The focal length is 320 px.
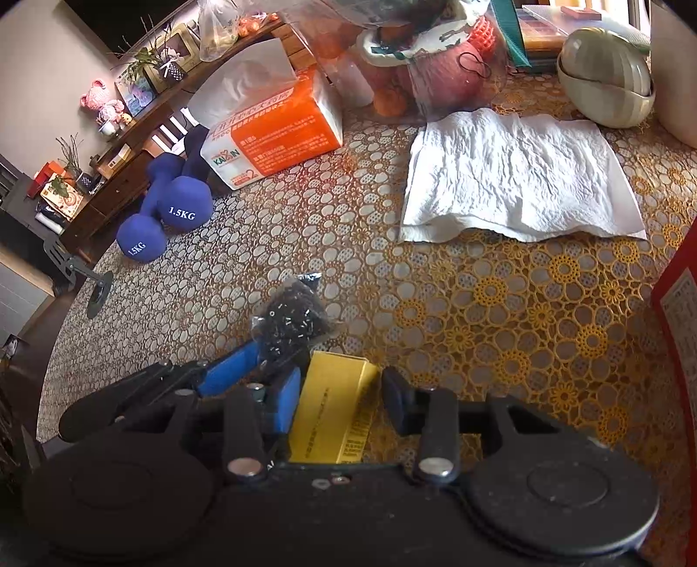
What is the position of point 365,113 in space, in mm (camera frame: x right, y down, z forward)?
(24, -186, 291)

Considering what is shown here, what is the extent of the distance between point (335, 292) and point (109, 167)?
6.060 ft

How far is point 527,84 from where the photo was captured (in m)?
0.233

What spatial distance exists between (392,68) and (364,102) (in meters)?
0.054

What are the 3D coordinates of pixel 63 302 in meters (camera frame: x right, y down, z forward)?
(-2.273, 0.041, 1.923)

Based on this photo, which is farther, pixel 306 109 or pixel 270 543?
pixel 306 109

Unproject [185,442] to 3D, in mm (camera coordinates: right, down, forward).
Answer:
(-36, 34, 64)

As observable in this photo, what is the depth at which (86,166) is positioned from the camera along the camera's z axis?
4.997 feet

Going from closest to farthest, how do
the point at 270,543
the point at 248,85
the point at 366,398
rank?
1. the point at 270,543
2. the point at 366,398
3. the point at 248,85

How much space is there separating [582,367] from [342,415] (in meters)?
0.122

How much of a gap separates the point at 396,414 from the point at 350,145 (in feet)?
0.847

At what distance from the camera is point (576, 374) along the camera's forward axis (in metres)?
0.129

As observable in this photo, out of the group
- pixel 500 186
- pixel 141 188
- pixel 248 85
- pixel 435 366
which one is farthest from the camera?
pixel 141 188

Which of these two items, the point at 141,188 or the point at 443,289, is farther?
the point at 141,188

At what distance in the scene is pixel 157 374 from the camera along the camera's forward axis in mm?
163

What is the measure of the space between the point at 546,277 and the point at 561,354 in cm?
4.6

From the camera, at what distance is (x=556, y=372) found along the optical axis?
0.135 m

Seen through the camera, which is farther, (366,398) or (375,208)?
(375,208)

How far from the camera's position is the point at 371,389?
131 millimetres

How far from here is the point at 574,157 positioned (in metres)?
0.177

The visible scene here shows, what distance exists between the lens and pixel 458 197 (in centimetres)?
20.1

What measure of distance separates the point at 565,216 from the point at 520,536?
188 millimetres

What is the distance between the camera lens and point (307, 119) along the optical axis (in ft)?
0.828
